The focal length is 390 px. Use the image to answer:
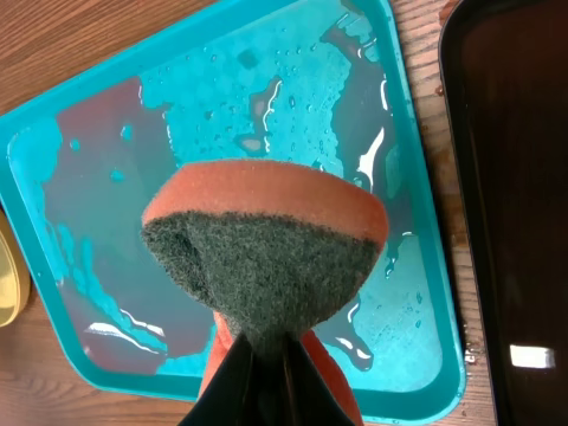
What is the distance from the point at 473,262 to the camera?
0.230 metres

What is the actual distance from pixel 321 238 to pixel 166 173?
24.8 centimetres

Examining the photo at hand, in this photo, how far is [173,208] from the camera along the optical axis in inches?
3.41

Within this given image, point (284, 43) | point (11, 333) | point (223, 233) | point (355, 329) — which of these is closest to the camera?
point (223, 233)

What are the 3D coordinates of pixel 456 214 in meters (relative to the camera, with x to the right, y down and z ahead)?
(0.101, 0.001, 0.231)

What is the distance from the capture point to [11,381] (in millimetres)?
534

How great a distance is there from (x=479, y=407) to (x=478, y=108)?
19.2 cm

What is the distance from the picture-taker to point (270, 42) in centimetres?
24.3

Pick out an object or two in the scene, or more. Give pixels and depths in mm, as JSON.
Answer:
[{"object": "sponge", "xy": [264, 250], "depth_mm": 83}]

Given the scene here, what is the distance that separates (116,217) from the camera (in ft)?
1.130

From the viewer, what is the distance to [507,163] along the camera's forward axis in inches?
8.29

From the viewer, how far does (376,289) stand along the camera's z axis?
262mm

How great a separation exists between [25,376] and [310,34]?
0.576m

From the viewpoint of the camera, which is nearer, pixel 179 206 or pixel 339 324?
pixel 179 206

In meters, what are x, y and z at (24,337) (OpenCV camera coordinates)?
(-0.339, 0.163, 0.482)

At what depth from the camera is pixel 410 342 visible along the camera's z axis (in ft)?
0.864

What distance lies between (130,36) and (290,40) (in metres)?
0.134

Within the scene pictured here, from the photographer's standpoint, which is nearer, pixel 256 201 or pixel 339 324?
pixel 256 201
